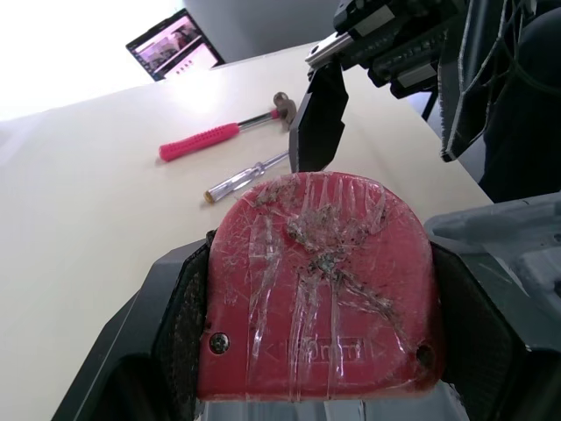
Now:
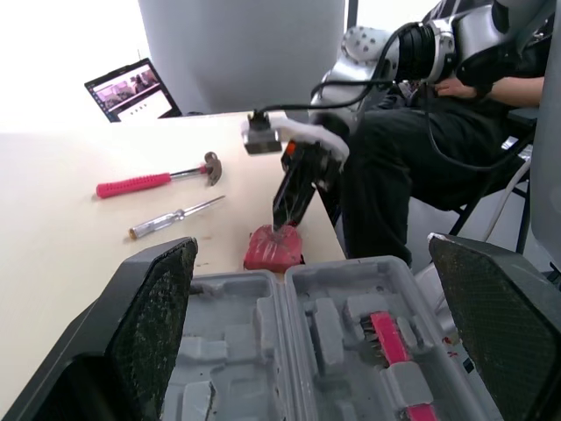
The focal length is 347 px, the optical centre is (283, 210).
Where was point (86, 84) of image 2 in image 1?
[127, 46]
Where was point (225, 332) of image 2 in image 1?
hidden
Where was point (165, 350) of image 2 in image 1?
on the gripper
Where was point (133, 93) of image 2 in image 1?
[176, 49]
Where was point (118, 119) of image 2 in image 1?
[166, 80]
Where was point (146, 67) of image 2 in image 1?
[185, 18]
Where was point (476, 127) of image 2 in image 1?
out of view
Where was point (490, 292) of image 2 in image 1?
on the gripper
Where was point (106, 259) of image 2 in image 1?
[185, 230]
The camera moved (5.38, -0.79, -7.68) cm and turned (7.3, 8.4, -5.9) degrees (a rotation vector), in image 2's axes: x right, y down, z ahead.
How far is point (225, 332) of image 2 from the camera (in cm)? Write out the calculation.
Same point in image 1: hidden, so can't triangulate
Depth by eye ≈ 28.0 cm
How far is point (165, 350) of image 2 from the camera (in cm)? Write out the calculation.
Same point in image 1: it moves with the camera, so can't triangulate
Depth by eye ≈ 7.5 cm
